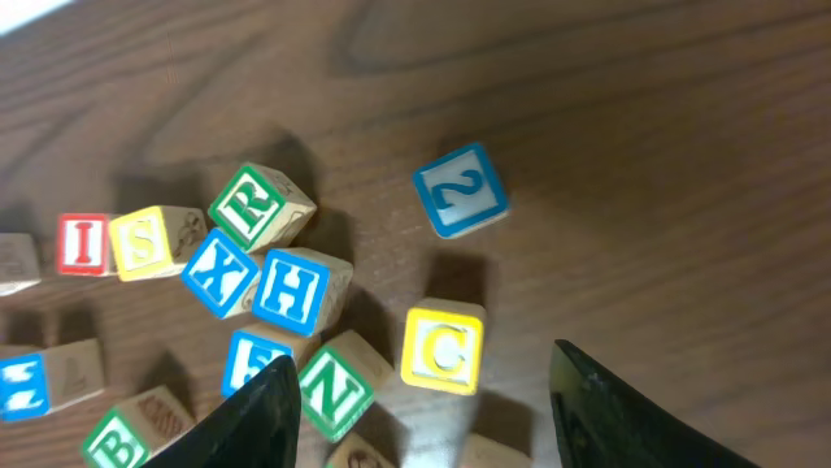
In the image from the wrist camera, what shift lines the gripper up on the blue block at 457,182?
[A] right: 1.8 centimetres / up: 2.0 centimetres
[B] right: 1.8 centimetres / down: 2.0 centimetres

[A]

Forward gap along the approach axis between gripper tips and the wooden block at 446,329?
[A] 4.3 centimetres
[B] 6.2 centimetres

[B]

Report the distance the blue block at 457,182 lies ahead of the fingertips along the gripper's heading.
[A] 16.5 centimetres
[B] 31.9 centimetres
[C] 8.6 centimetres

[C]

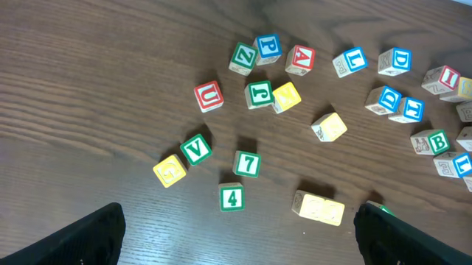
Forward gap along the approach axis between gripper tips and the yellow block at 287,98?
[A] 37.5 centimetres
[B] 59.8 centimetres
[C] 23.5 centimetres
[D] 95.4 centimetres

[C]

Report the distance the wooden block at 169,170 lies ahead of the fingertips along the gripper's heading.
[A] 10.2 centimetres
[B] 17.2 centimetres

[B]

